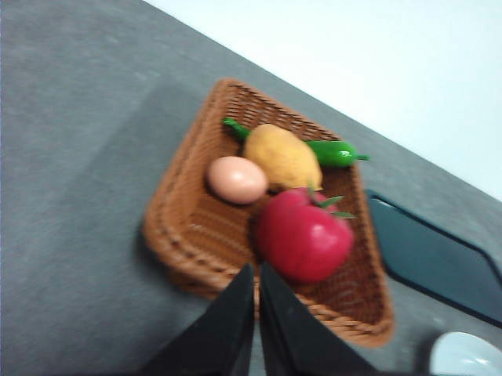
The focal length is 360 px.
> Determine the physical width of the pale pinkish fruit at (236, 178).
around 61 millimeters
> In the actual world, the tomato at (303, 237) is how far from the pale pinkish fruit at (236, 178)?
around 92 millimeters
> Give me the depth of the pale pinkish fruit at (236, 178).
around 325 millimeters
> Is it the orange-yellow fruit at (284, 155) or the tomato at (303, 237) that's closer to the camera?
the tomato
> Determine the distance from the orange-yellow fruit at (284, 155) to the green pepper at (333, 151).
around 87 millimeters
